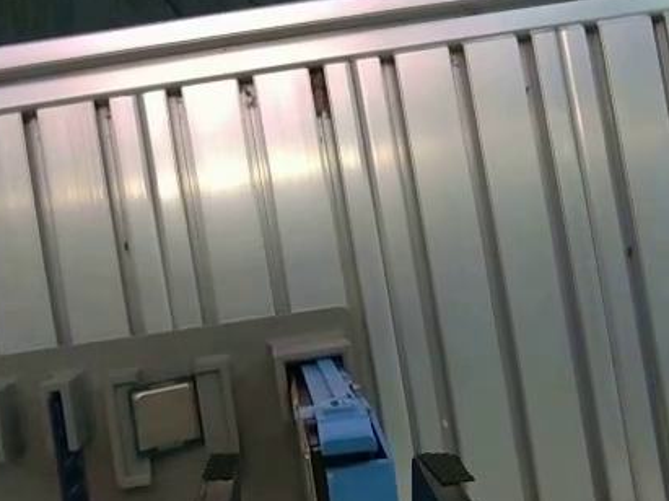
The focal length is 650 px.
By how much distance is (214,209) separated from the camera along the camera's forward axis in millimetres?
352

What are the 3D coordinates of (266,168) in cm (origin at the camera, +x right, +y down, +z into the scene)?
(-3.8, -4.6, 35.8)

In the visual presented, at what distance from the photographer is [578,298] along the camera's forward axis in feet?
1.23

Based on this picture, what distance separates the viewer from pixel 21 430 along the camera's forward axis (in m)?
0.33

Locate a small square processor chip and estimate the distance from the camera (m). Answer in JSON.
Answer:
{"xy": [163, 413], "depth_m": 0.330}

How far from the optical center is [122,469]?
32.7cm

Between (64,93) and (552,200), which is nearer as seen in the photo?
(64,93)

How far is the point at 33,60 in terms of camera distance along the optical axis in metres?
0.34

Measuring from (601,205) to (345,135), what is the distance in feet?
0.50

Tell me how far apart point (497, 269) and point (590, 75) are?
123 millimetres

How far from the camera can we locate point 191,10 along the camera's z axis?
1161 millimetres

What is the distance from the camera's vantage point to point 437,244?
36.6cm

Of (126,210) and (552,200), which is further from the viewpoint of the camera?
(552,200)

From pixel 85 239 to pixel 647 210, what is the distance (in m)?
0.32

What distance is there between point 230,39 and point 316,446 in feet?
0.79

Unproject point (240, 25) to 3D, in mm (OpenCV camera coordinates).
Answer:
(-53, -125, 352)

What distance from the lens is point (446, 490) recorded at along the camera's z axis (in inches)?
5.34

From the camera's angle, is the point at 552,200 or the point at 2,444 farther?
the point at 552,200
